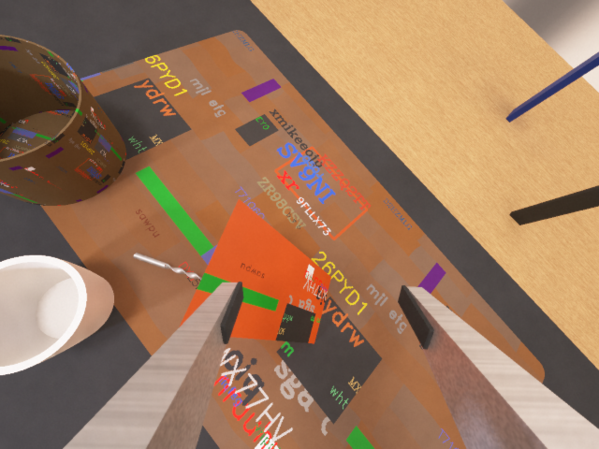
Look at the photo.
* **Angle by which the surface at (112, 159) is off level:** 88°
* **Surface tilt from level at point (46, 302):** 1°
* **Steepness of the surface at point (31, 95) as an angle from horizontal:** 88°
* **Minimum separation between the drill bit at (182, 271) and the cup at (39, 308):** 28 millimeters
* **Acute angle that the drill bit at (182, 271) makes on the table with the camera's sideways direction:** 19°
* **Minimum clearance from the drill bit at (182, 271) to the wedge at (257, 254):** 22 millimeters
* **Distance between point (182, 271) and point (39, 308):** 115 millimeters
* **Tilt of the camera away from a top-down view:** 22°
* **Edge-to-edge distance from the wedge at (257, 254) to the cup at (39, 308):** 81 millimeters
